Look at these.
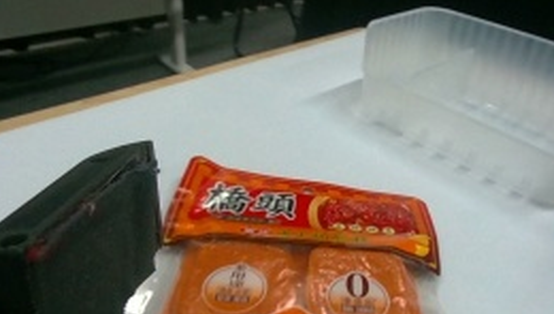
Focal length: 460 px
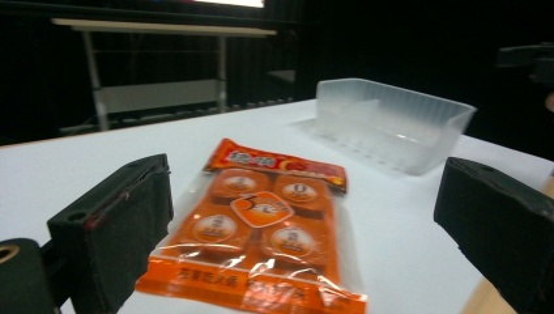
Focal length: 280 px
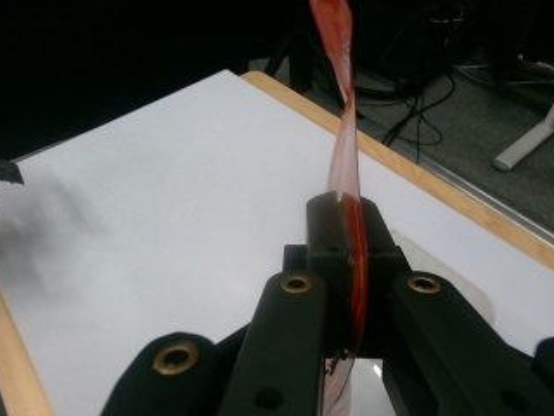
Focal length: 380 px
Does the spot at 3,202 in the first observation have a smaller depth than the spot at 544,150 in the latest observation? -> yes
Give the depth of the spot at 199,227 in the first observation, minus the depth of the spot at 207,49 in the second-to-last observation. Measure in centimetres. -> -168.8
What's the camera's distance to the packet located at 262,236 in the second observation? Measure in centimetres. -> 24.5
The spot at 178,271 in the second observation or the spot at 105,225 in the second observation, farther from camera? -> spot at 178,271 in the second observation
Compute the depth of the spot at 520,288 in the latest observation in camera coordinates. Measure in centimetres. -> 42.1
